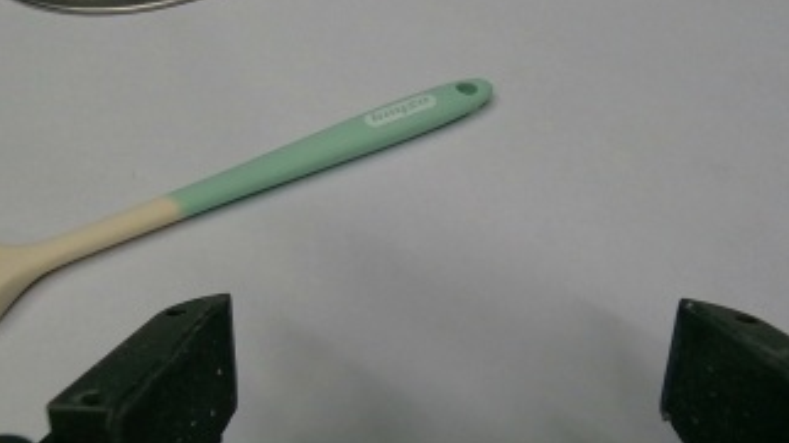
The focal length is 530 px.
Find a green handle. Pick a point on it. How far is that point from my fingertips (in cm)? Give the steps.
Where the fingertips would meet: at (438, 312), depth ~ 11.2 cm
Green handle: at (398, 121), depth ~ 16.9 cm
Ahead = object depth - fingertip depth = 16.9 - 11.2 = 5.7 cm
Right of the fingertips ~ -0.8 cm
Down from the fingertips ~ -5.7 cm
Total distance = sqrt(ahead**2 + right**2 + down**2) = sqrt(5.7**2 + (-0.8)**2 + (-5.7)**2) = 8.1 cm
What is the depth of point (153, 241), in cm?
15.3
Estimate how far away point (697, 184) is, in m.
0.16
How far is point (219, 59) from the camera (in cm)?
19.9
